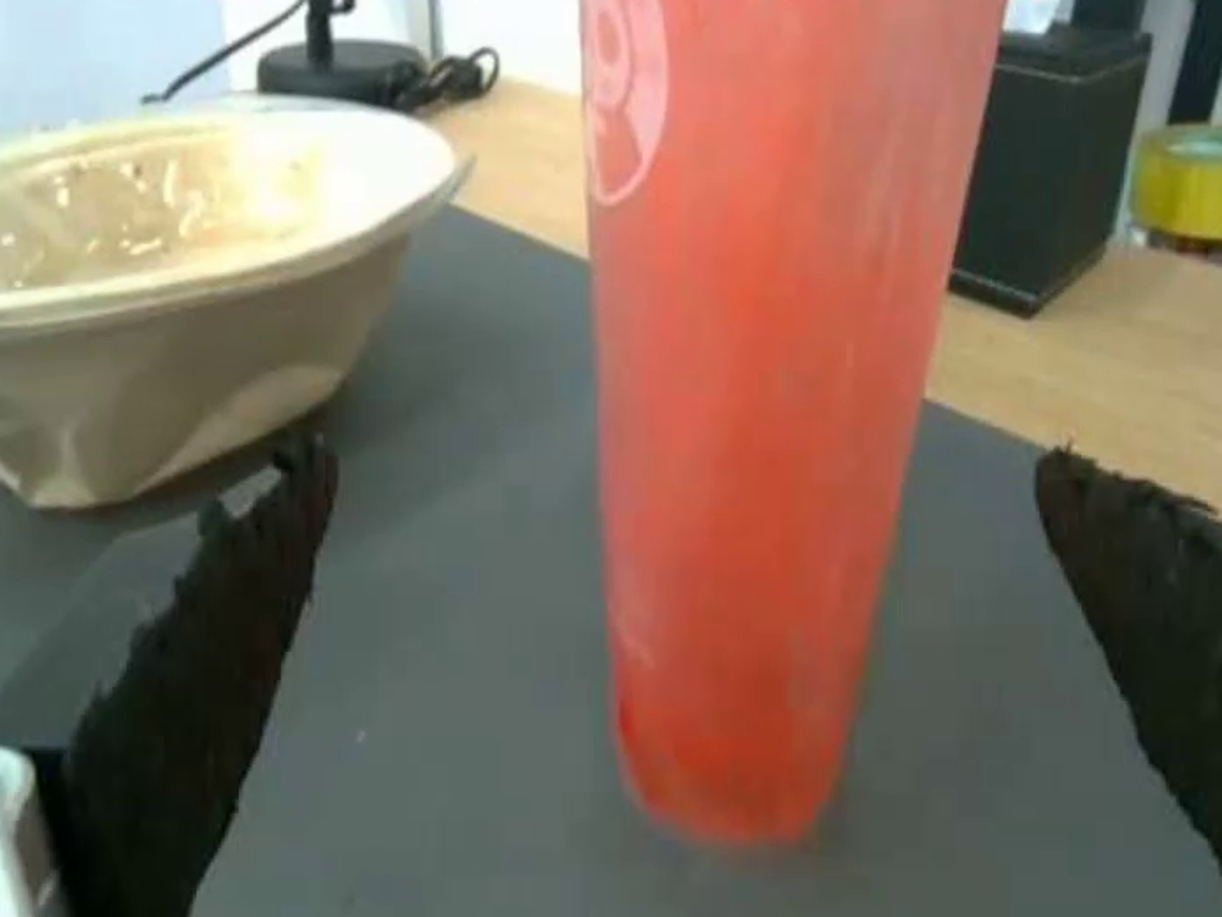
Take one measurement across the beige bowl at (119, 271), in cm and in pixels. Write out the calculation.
Actual size ≈ 12.9 cm
Opposite edges: (93, 127), (158, 481)
Size in the image = √((158 − 93)² + (481 − 127)²) = 360 px
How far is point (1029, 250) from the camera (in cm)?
41.8
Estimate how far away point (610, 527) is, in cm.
17.6
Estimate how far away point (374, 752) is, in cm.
21.1
